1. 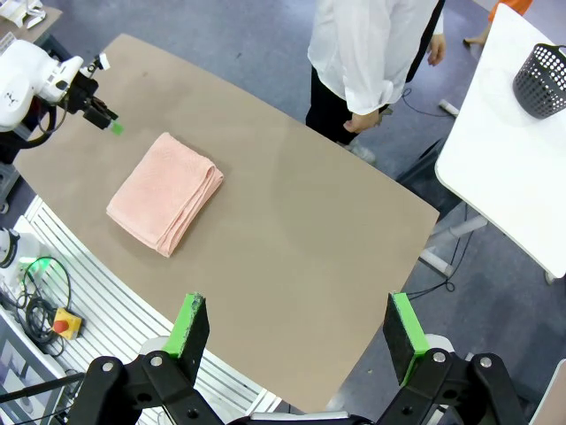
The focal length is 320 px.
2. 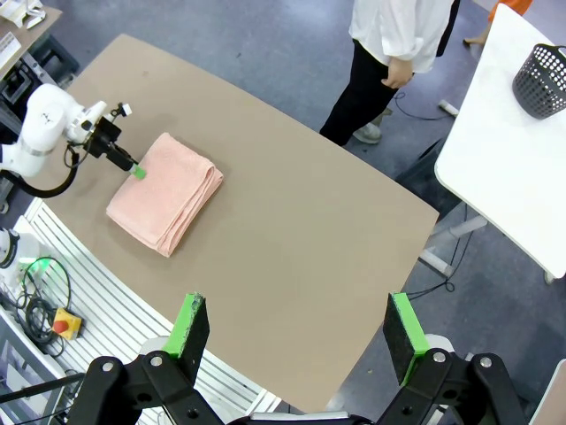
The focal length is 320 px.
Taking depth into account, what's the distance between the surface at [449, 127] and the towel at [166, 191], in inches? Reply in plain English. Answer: Measured point to point, the surface at [449, 127] and the towel at [166, 191] are 74.4 in apart.
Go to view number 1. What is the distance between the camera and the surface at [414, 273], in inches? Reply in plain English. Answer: Along the camera's viewing axis, the surface at [414, 273] is 64.4 in out.
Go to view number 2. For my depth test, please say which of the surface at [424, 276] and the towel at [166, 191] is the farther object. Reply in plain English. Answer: Of the pair the surface at [424, 276] and the towel at [166, 191], the one farther out is the surface at [424, 276].
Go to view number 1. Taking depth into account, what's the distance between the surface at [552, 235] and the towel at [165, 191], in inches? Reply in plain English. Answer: distance from the surface at [552, 235] to the towel at [165, 191] is roughly 45.1 in
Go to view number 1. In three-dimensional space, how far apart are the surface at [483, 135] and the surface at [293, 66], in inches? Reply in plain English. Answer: A string stretched from the surface at [483, 135] to the surface at [293, 66] would measure 55.5 in.
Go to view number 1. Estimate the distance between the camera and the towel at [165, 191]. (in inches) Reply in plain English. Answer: The estimated depth of the towel at [165, 191] from the camera is 27.9 in.
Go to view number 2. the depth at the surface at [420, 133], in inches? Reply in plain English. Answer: The surface at [420, 133] is at a depth of 73.7 in.
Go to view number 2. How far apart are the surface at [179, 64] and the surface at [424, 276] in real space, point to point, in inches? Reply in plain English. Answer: From the surface at [179, 64] to the surface at [424, 276] it is 60.8 in.
